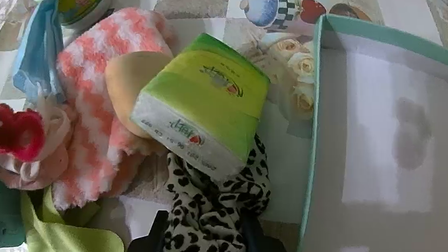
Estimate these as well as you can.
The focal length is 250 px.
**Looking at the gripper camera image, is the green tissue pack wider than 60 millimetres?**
No.

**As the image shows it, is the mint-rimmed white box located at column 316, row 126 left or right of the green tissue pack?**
right

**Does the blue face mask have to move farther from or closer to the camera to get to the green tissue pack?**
closer

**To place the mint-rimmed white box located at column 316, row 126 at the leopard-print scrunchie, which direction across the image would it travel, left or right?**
left

